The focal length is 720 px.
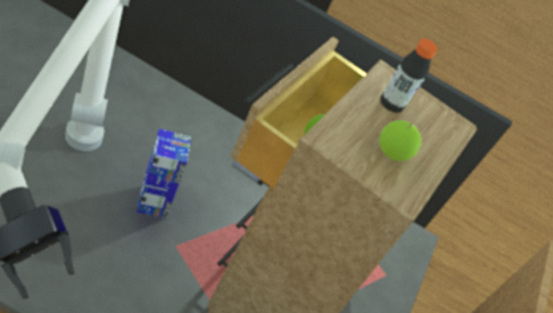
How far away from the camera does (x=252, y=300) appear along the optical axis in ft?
4.351

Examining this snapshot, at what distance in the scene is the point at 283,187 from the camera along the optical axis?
1.125 m

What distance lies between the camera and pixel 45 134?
160.4cm

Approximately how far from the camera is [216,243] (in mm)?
1564

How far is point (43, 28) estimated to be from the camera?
5.959 feet

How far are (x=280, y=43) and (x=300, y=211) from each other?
2.945 ft

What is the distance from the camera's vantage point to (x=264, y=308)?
1.319 metres

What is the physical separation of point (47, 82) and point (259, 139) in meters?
0.421

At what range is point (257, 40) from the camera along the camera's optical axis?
1964 mm

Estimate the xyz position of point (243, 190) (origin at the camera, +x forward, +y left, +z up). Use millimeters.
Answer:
(1687, 78, -80)

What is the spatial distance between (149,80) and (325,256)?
33.66 inches

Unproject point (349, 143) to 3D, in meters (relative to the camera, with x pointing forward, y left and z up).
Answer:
(1.081, -0.110, 0.019)

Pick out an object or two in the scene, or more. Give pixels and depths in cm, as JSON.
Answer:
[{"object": "bottle", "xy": [409, 77], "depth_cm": 110.9}, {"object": "box", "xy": [163, 173], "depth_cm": 145.0}]

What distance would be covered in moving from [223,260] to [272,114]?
424 millimetres

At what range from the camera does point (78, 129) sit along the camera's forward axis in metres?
1.582
